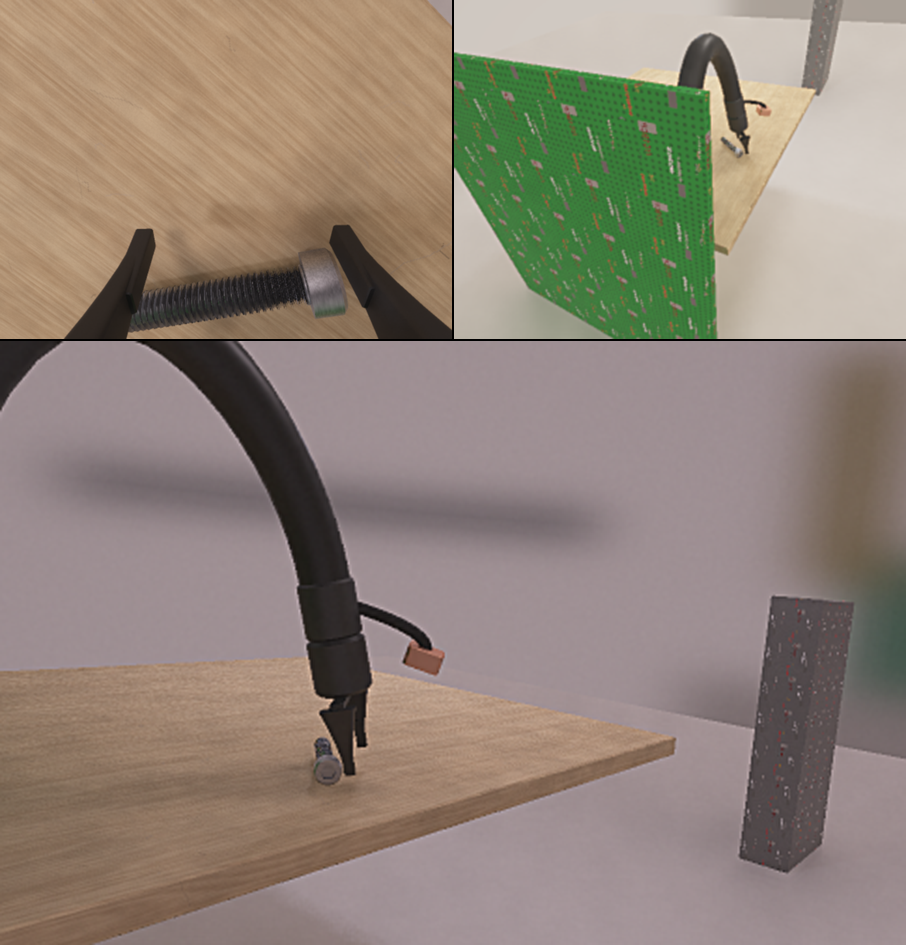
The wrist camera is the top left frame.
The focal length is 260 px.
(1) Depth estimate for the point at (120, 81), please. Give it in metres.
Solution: 0.127 m
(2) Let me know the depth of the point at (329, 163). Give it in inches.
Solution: 5.1 in
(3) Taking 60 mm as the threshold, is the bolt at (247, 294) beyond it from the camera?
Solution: Yes
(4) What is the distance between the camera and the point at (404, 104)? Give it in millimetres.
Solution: 120 mm
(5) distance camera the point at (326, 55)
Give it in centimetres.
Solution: 11.7 cm
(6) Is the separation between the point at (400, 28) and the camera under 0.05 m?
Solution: No
